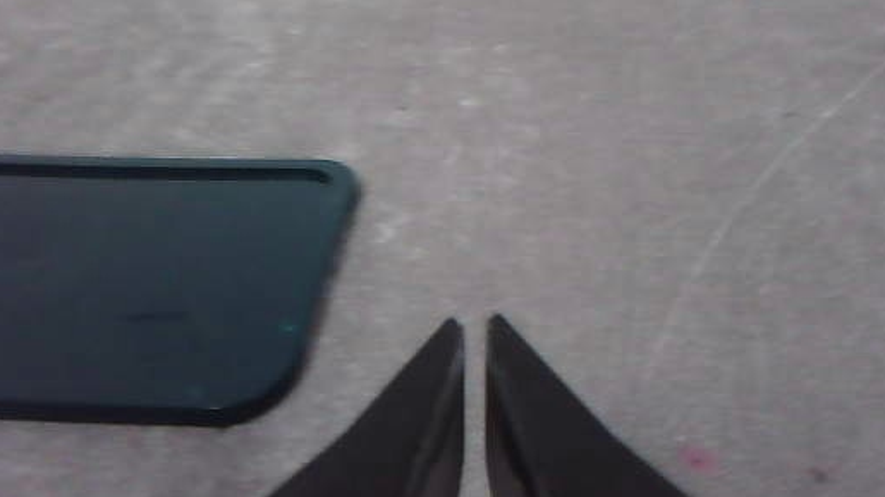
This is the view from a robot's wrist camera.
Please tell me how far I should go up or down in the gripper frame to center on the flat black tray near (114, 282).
It's 3.7 in down in the gripper's frame.
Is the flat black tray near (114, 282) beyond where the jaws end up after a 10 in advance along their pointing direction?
Nope.
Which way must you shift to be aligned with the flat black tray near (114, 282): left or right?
For the flat black tray near (114, 282), it's left.
